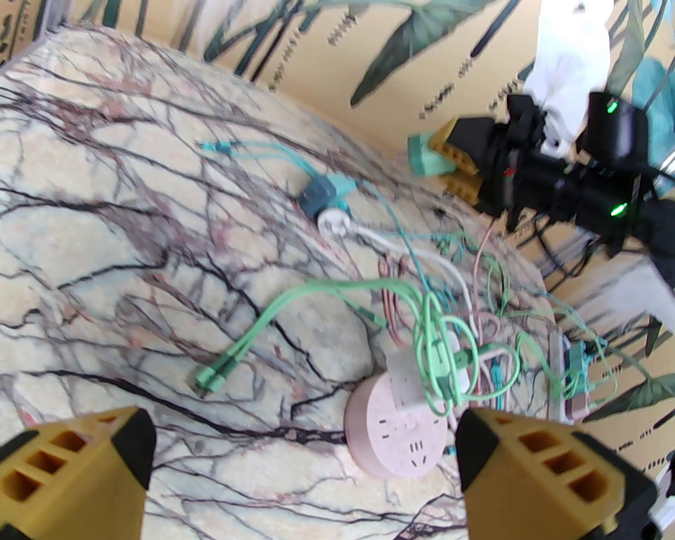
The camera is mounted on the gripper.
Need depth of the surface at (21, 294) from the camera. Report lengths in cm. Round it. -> approximately 18 cm
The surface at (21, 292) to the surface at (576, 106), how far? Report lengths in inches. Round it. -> approximately 31 in
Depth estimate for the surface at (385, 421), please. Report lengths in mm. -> approximately 251 mm
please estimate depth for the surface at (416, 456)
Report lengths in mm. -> approximately 247 mm
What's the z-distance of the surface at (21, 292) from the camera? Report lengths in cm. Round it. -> approximately 18 cm
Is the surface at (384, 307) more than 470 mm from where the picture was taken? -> no
